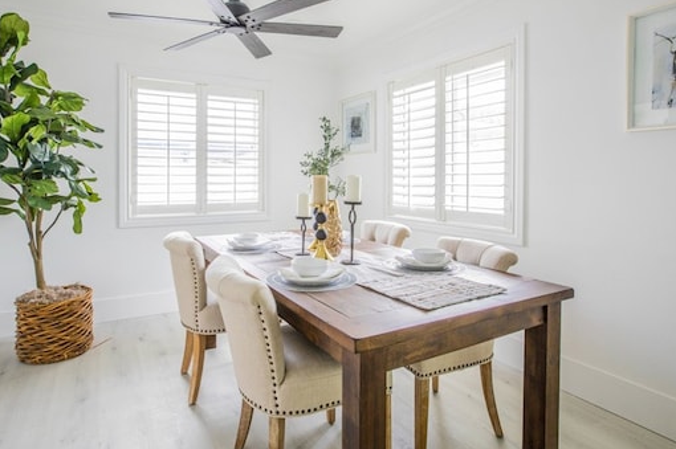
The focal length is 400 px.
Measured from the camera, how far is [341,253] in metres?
2.33

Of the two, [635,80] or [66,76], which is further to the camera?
[66,76]

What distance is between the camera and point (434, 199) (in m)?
3.44

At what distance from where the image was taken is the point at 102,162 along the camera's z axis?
3381mm

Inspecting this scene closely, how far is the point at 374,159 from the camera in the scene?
410 cm

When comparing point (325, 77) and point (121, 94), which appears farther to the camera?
point (325, 77)

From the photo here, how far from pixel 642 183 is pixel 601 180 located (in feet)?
0.65

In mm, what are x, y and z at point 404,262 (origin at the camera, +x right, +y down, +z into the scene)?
(318, 183, 1981)

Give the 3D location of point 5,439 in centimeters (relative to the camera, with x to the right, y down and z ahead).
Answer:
(-162, 105, 189)

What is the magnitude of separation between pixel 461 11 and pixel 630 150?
1.59 meters

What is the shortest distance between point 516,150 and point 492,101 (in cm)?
43

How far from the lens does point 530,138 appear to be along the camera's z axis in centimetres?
270

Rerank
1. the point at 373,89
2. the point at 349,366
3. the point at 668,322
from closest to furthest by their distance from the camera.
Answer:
1. the point at 349,366
2. the point at 668,322
3. the point at 373,89

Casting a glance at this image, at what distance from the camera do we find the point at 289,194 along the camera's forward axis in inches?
175

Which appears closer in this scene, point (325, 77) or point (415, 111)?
point (415, 111)

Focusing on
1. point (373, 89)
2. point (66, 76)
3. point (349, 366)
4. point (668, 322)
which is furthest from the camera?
point (373, 89)

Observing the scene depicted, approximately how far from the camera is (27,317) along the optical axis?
8.48 ft

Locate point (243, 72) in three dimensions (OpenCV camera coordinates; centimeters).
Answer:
(-100, -160, 403)

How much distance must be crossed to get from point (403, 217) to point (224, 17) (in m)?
2.29

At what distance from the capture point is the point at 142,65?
3.50 metres

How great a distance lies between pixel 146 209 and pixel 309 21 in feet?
7.50

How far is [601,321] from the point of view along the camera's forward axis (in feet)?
8.00

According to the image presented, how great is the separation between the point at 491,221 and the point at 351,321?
6.72 feet
